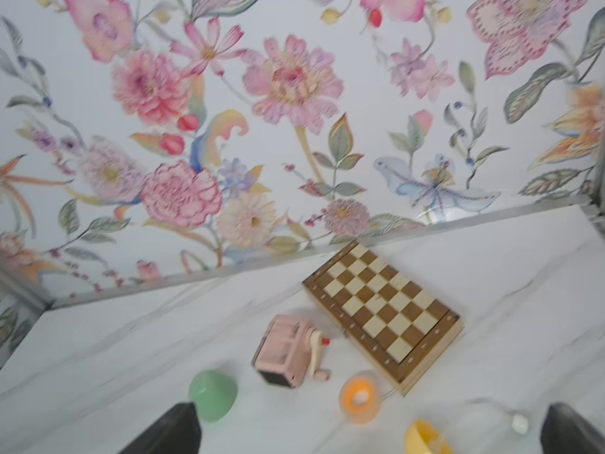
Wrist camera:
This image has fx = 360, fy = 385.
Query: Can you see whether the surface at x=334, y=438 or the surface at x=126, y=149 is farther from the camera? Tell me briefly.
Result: The surface at x=126, y=149 is the more distant one.
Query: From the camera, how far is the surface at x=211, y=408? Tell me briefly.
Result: Around 0.52 m.
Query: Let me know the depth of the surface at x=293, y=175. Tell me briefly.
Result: I'd estimate 0.65 m.
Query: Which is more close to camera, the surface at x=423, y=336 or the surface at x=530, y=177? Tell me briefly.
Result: Looks like the surface at x=423, y=336.
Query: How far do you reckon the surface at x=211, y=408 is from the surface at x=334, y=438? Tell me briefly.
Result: It's about 0.18 m.
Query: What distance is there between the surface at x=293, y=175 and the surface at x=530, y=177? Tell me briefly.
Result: About 0.43 m apart.
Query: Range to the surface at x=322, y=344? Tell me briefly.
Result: About 0.53 m from the camera.
